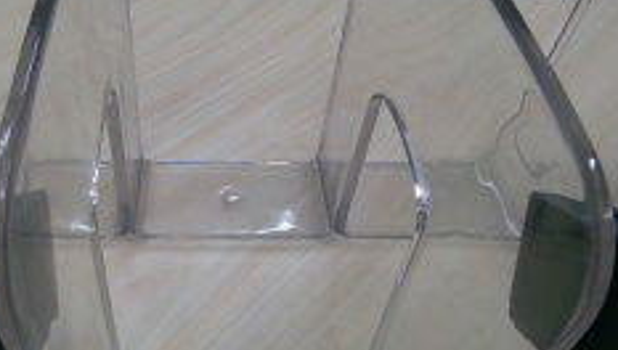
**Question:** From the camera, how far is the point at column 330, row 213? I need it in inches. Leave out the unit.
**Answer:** 9.3

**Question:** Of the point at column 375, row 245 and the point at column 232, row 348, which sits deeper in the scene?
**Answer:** point at column 375, row 245

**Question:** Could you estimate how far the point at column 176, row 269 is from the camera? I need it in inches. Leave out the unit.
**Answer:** 8.2

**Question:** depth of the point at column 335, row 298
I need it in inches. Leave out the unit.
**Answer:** 8.3

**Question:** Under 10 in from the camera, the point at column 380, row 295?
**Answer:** yes

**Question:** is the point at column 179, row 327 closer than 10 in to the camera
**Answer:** yes

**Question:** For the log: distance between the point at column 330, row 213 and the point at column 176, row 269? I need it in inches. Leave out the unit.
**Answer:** 2.6

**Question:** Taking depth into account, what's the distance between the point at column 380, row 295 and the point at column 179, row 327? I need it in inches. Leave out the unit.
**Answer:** 2.9

